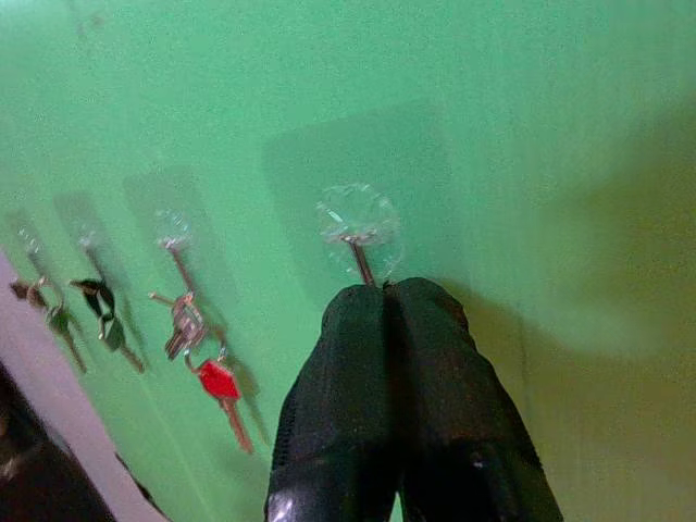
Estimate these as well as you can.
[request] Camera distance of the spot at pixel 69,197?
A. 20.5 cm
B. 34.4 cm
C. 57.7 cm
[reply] A
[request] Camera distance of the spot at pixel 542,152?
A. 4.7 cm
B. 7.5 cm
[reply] B
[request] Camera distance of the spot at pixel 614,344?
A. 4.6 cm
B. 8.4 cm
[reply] B
